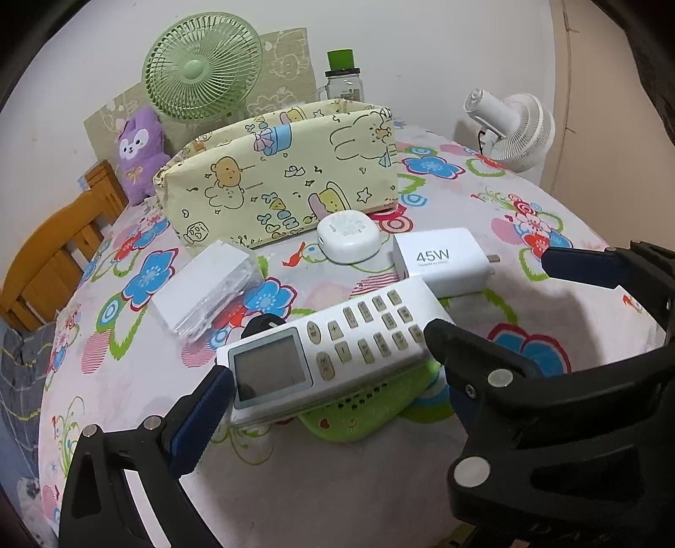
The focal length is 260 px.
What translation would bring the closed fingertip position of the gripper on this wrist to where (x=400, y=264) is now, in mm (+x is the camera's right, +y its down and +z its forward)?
(40, -54, 35)

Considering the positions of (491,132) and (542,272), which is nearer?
(542,272)

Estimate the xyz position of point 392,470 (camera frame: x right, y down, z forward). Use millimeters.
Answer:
(25, 83, 101)

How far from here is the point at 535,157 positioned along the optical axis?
0.481 metres

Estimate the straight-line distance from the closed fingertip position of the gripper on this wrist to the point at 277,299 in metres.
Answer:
0.074

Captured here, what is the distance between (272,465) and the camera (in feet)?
0.356

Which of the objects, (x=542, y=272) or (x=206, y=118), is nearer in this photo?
(x=542, y=272)

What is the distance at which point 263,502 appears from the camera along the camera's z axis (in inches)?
3.72

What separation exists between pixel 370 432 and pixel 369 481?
25 mm

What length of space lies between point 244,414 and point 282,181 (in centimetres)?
16.1

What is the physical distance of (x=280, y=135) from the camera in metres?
0.155

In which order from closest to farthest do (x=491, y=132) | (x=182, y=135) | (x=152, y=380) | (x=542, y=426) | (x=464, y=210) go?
(x=542, y=426)
(x=152, y=380)
(x=464, y=210)
(x=182, y=135)
(x=491, y=132)

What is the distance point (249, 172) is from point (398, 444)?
197mm

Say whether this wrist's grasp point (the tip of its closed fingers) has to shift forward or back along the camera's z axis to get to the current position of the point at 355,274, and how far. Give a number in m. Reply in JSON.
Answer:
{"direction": "forward", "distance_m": 0.057}

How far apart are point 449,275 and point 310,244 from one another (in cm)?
11.9

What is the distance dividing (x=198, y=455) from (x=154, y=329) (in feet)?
0.524

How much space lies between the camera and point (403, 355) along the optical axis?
0.363 ft

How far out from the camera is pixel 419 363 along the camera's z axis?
0.111 m

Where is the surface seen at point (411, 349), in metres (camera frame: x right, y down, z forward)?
(0.032, 0.025, 0.112)

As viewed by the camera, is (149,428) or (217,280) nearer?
(149,428)

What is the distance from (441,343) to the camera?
9.1 cm

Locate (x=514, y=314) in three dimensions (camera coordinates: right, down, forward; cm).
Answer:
(11.6, 1.3, 14.5)

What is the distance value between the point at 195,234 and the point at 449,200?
0.801ft

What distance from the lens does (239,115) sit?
0.396 m

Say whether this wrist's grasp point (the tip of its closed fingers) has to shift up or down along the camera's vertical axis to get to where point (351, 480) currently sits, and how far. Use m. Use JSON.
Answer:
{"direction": "down", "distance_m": 0.054}

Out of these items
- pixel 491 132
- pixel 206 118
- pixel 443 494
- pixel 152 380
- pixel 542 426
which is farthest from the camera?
pixel 491 132

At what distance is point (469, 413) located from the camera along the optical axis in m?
0.067
